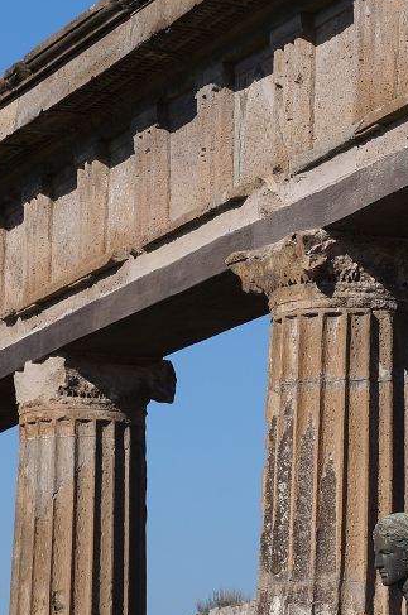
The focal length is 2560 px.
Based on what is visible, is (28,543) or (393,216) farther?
(28,543)

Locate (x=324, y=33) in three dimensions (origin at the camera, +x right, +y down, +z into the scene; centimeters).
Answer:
(58, -131, 1232)

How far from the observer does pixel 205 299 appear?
13.4m

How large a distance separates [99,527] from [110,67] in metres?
2.77

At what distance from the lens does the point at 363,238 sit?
39.5ft

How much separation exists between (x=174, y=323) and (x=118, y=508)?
1.34m

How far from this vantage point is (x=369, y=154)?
38.4 feet

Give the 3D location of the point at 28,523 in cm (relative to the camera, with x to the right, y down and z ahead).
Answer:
(-103, 126, 1496)

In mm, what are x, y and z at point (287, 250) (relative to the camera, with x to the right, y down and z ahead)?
(394, -268, 12101)

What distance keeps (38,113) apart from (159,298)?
1.55 metres

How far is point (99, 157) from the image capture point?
14.4m

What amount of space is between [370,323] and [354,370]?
241 millimetres

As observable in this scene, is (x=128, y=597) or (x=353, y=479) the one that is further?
(x=128, y=597)

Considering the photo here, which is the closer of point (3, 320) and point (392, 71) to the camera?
point (392, 71)

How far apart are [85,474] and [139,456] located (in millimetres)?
417

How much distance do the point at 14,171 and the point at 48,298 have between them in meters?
0.97

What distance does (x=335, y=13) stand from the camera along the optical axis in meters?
12.3

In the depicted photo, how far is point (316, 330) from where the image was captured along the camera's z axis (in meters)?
12.1

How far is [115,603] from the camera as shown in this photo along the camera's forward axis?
14.7m

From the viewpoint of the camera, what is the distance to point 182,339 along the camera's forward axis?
1441cm

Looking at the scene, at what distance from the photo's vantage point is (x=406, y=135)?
37.5 feet
